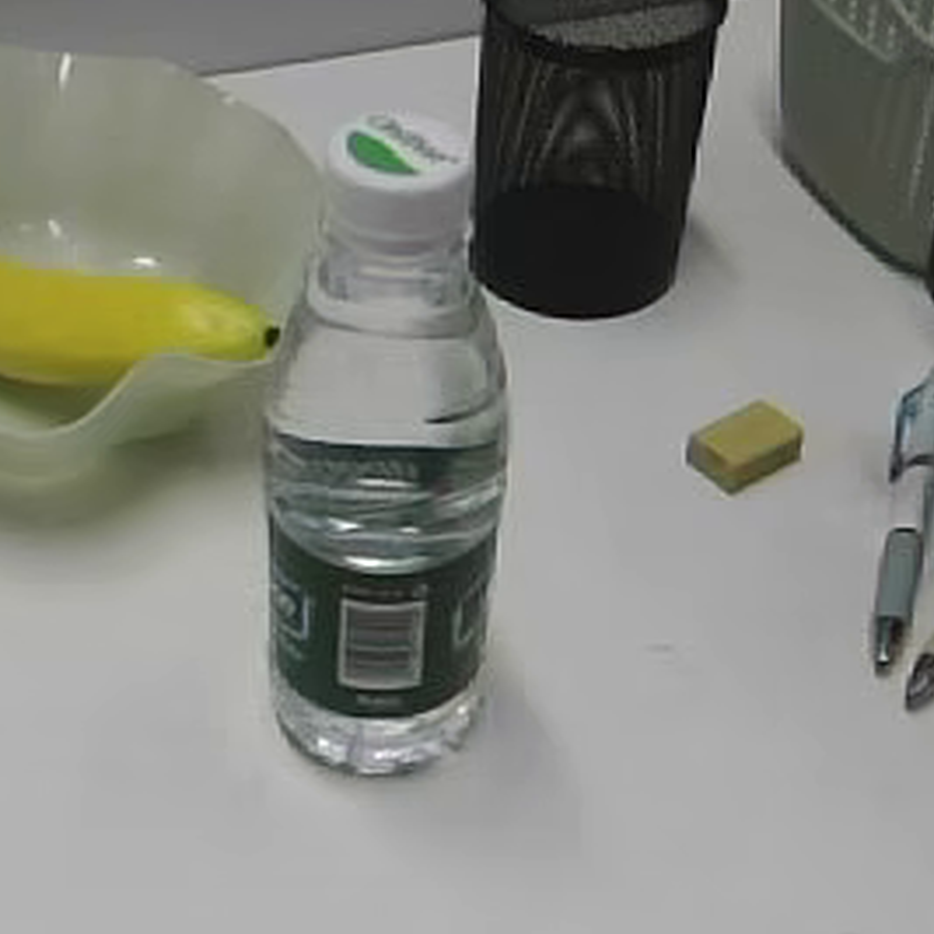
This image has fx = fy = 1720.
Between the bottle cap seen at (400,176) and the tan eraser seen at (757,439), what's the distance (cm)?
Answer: The Euclidean distance from the bottle cap seen at (400,176) to the tan eraser seen at (757,439) measures 23.2 cm.
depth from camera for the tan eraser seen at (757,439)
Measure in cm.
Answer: The depth of the tan eraser seen at (757,439) is 54.2 cm.
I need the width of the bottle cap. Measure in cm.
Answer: In reality, the bottle cap is 2.8 cm wide.
